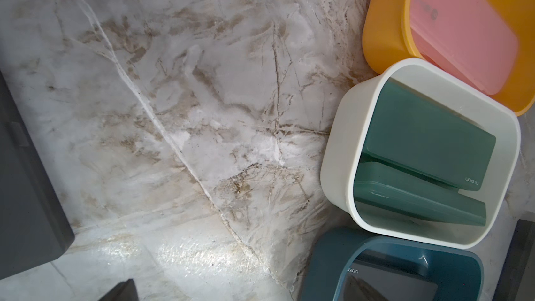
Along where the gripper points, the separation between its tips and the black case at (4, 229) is 6.5cm.
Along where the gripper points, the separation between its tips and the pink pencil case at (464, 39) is 22.1cm.
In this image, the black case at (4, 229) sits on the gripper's left.
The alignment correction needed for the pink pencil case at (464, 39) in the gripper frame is 25.7cm to the right and 10.1cm up.
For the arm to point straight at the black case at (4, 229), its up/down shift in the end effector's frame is 2.5cm down.
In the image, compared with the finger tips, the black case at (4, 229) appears higher.
